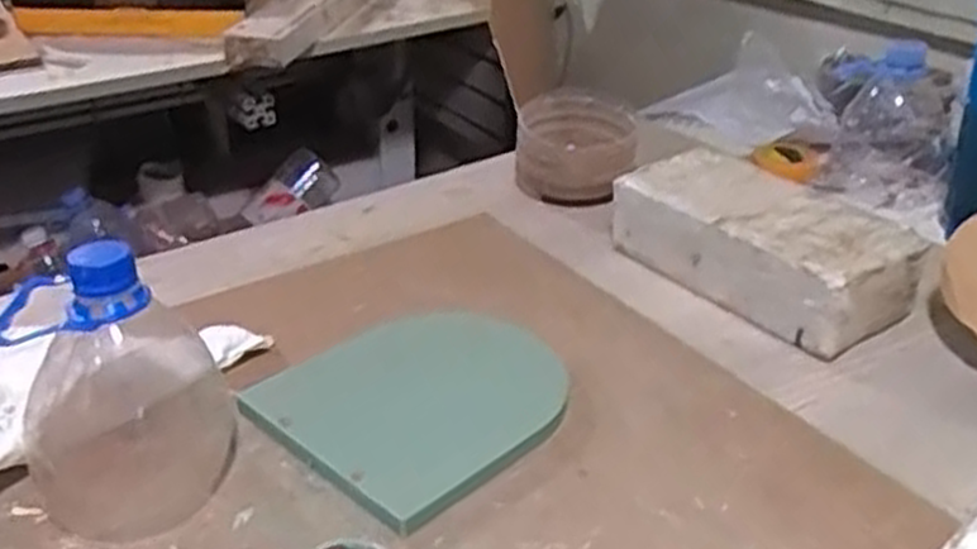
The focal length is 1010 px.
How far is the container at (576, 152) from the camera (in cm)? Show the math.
Edges: (516, 145), (637, 145)
True span ~ 10.3 cm
Span in the image = 637 - 516 = 121 px
Depth = focal length * true span / span in the image = 1010 * 10.3 / 121 = 86.0 cm
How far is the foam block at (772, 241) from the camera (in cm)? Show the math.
Edges: (613, 186), (911, 309)
True span ~ 22.9 cm
Span in the image = sqrt((911 - 613)**2 + (309 - 186)**2) = 322 px
Depth = focal length * true span / span in the image = 1010 * 22.9 / 322 = 71.8 cm
